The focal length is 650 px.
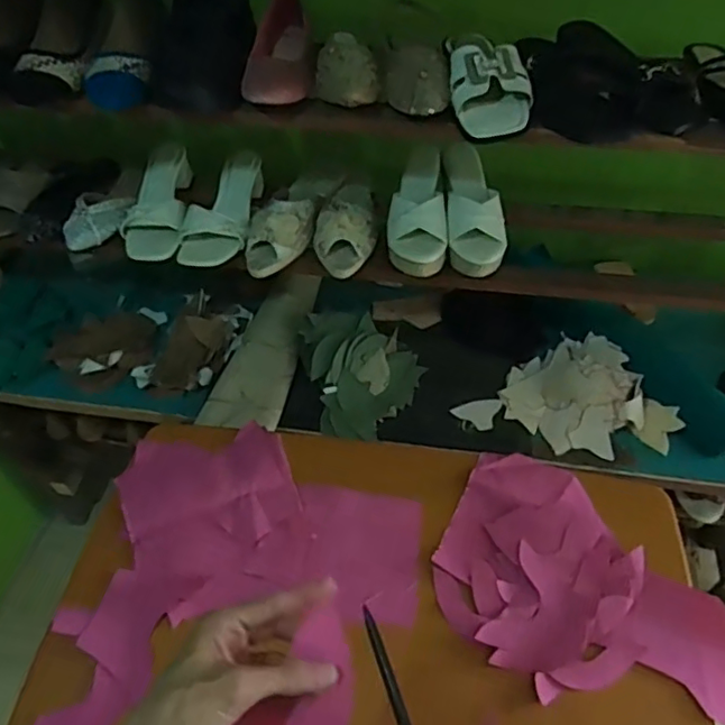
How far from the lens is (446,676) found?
0.703 metres

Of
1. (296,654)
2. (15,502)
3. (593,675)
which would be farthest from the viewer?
(15,502)

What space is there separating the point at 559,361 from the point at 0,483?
1.134 metres

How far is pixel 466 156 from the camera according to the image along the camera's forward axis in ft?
3.163

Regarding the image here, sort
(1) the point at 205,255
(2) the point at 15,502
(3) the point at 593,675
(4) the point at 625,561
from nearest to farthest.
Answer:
1. (3) the point at 593,675
2. (4) the point at 625,561
3. (1) the point at 205,255
4. (2) the point at 15,502

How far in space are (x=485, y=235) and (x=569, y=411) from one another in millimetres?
325

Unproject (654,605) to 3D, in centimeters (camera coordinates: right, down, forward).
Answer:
(33.9, 28.2, 75.5)

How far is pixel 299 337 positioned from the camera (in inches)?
41.91

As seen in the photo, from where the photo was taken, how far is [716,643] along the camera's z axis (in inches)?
28.93

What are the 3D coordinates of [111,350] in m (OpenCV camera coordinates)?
(-0.437, -0.021, 1.133)

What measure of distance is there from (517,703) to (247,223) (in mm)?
697

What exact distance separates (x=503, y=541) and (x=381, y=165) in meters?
0.613

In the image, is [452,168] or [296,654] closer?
[296,654]

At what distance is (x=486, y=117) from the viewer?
719 millimetres

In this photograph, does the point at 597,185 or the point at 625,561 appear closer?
the point at 625,561

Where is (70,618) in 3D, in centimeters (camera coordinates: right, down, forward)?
(-33.8, 29.7, 75.3)

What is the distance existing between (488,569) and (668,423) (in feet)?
1.393

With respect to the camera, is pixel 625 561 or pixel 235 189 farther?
pixel 235 189

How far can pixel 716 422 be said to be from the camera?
3.231ft

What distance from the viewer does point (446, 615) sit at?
0.751 metres

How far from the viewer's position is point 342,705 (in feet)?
1.422

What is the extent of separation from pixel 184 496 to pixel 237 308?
1.449ft

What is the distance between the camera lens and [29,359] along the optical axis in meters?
1.135
